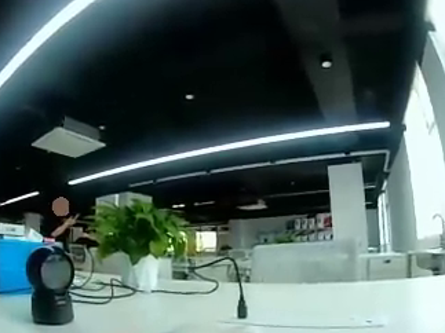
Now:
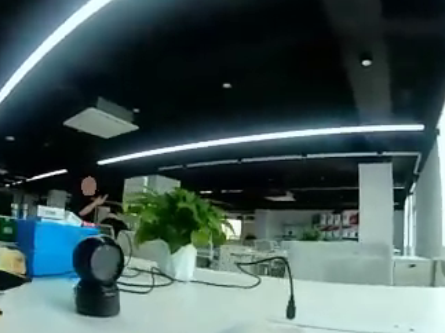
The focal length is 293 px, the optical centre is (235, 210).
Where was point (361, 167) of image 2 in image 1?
[330, 169]
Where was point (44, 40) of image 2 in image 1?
[9, 61]
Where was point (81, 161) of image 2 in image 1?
[53, 182]
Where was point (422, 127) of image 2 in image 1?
[388, 124]
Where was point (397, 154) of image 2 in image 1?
[365, 153]
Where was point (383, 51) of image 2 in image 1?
[343, 51]
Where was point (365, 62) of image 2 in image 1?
[325, 64]
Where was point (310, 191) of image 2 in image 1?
[282, 198]
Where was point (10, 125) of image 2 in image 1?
out of view
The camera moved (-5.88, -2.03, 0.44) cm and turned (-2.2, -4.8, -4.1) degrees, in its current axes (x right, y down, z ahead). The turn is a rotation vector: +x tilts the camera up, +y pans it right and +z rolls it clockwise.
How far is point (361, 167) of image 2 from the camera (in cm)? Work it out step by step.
Same point in image 1: (330, 169)
Lens distortion: too large to triangulate
Depth ≈ 499.9 cm
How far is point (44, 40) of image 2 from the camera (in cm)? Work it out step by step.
Same point in image 1: (9, 61)
Lens distortion: too large to triangulate
Depth ≈ 195.2 cm
